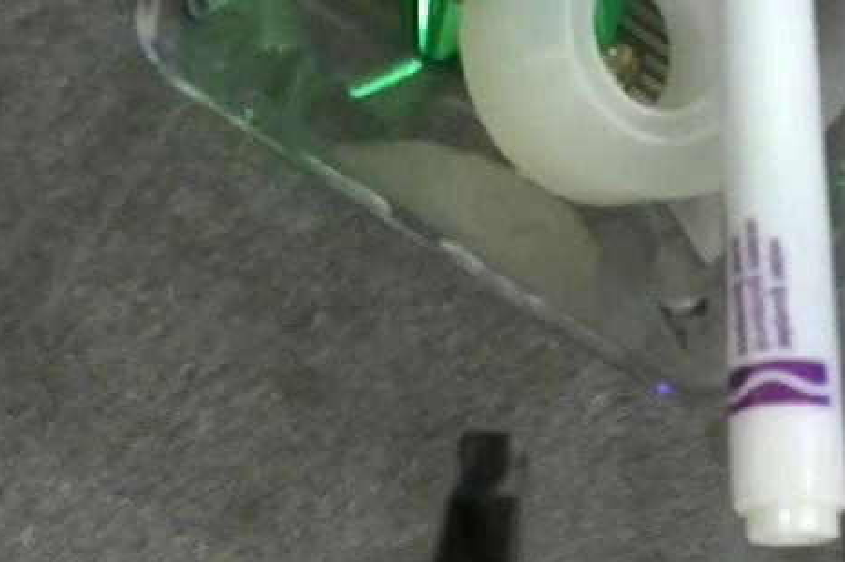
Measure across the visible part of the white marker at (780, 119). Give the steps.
Physical size ≈ 1.5 cm
Edges: (722, 122), (826, 118)
Size in the image = √((826 - 722)² + (122 - 118)²) = 104 px
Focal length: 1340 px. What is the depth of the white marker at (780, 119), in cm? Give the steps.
Distance from the camera = focal length × physical size / size in the image = 1340 × 1.5 / 104 = 19.3 cm
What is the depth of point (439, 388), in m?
0.279
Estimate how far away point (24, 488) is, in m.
0.274
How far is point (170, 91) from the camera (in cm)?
24.5
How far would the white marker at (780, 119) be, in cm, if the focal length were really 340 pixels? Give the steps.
Distance from the camera = focal length × physical size / size in the image = 340 × 1.5 / 104 = 4.9 cm
